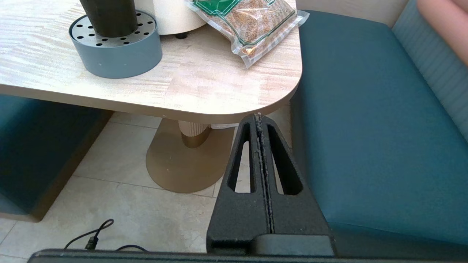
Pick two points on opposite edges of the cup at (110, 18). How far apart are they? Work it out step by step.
Actual span ~ 5.9 cm
Edges: (89, 18), (136, 18)
Apparent span = 136 - 89 = 47 px
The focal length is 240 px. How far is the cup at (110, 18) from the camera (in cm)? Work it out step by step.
Distance from the camera = focal length * actual span / apparent span = 240 * 5.9 / 47 = 30.1 cm
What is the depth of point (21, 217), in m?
0.815
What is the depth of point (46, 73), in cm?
33.4
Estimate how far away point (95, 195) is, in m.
0.936
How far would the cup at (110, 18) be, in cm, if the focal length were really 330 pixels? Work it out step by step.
Distance from the camera = focal length * actual span / apparent span = 330 * 5.9 / 47 = 41.4 cm
